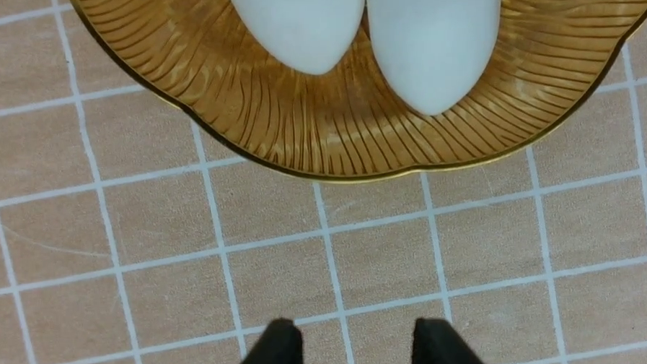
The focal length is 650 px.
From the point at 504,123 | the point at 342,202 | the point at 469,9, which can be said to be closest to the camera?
the point at 469,9

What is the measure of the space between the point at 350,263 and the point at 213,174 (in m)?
0.072

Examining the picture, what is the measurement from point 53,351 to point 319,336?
121mm

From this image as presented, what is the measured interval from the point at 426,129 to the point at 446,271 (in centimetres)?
6.6

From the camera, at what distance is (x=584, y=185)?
0.935 ft

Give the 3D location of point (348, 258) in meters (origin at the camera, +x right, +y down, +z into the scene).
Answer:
(0.011, 0.034, 0.290)

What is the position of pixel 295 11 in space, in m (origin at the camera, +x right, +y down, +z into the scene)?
(-0.010, -0.062, 0.239)

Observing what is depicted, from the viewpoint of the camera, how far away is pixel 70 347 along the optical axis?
0.297 meters

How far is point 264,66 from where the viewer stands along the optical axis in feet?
0.930

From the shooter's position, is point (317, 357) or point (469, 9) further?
point (317, 357)

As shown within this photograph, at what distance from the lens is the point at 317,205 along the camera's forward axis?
11.38 inches

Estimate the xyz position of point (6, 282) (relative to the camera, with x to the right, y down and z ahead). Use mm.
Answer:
(-142, 45, 296)

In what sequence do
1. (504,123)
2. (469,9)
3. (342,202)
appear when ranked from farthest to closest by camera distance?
(342,202) > (504,123) > (469,9)

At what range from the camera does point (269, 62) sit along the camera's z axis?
0.282m

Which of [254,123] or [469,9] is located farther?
[254,123]

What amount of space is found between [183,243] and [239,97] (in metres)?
0.071

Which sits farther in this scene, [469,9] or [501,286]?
[501,286]

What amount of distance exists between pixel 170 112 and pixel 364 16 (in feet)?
0.307

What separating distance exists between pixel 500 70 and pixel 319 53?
80 millimetres

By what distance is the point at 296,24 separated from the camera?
0.241 m

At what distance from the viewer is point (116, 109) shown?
0.948ft

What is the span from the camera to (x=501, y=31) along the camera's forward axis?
0.279 metres

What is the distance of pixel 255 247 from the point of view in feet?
0.957
